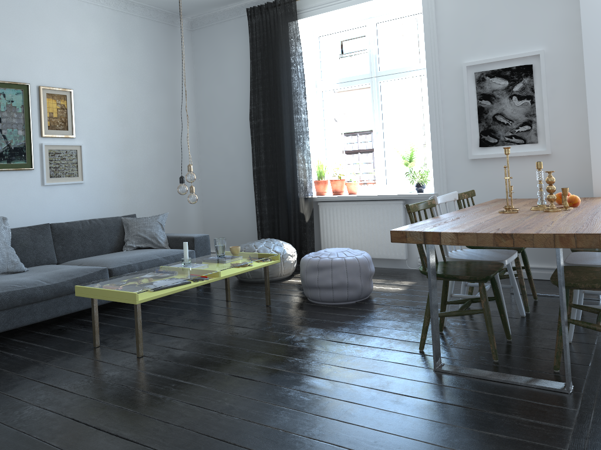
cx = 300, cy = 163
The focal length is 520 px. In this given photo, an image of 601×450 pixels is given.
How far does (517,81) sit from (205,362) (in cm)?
346

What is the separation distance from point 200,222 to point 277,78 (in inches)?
85.7

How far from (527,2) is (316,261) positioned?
288 centimetres

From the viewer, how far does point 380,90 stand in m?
5.80

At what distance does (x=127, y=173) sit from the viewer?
5773 millimetres

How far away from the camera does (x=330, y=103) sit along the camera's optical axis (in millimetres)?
6163

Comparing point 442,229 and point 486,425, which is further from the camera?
point 442,229

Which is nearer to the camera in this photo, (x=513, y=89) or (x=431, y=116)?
(x=513, y=89)

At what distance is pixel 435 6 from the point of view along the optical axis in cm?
493

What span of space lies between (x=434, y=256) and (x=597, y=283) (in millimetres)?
738

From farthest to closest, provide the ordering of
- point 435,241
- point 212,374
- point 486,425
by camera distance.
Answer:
point 212,374 > point 435,241 > point 486,425

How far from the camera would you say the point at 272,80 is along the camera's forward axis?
5843 mm

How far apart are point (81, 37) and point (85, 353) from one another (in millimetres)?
3474

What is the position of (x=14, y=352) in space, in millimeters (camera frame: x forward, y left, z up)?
(3288, 1817, -1204)

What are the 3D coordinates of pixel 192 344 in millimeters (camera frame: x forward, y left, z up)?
(3244, 680, -1136)

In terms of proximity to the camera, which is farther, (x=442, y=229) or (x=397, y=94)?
(x=397, y=94)

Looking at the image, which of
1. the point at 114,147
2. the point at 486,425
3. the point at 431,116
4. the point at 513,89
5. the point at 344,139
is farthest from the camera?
the point at 344,139

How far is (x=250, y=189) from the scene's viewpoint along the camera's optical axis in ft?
20.5

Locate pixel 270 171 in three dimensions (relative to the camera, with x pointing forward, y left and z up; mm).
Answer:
(5891, 345, -90)

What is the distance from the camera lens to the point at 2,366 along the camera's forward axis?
9.97 ft

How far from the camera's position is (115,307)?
4350mm

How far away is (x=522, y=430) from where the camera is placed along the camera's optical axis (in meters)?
1.97

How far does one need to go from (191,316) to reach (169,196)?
259cm
